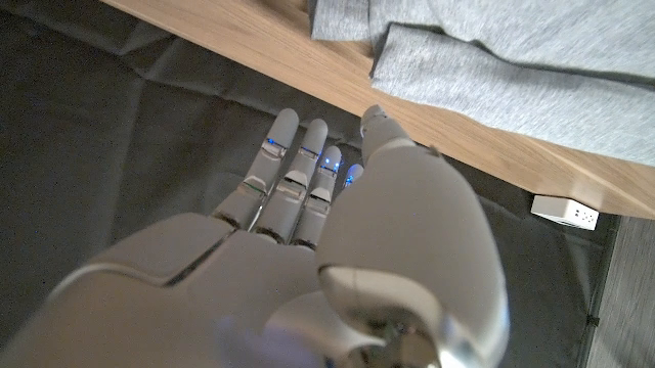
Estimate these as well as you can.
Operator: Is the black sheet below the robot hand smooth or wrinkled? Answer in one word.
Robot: Wrinkled
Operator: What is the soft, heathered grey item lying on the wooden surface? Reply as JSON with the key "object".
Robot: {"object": "grey fabric"}
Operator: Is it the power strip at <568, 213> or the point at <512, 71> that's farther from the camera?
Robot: power strip
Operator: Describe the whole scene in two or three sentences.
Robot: A pale grey robotic hand with jointed fingers reaches over a dark, wrinkled sheet. Beside it is a light wooden surface with grey fabric lying on it. A small white block with dark holes sits near the edge of the wood.
